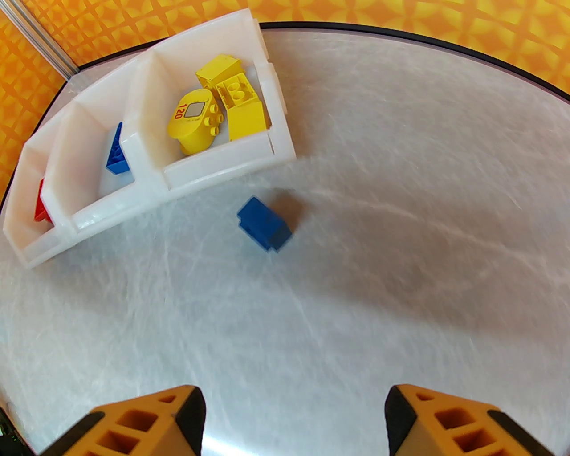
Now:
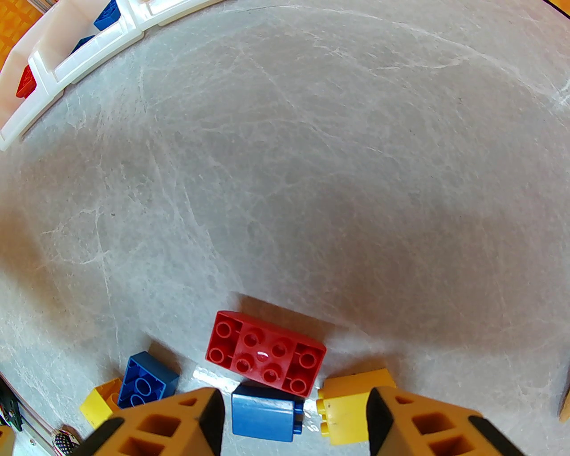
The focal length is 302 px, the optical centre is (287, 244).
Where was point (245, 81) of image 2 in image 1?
[273, 299]
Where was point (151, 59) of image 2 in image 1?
[175, 232]
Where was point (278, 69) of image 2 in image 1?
[306, 290]
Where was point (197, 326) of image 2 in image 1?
out of view
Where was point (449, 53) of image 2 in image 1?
[482, 257]
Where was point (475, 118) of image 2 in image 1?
[488, 338]
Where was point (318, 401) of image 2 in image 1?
out of view
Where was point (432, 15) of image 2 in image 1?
[472, 197]
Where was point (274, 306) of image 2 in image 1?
out of view
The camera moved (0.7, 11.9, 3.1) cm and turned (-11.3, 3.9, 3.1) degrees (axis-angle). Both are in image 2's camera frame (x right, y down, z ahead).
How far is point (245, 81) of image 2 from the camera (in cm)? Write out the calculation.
Same point in image 1: (273, 299)
Lens distortion: too large to triangulate
Depth by eye ≈ 19.6 cm
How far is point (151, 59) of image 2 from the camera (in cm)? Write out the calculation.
Same point in image 1: (175, 232)
Lens distortion: too large to triangulate
Depth by eye ≈ 21.4 cm
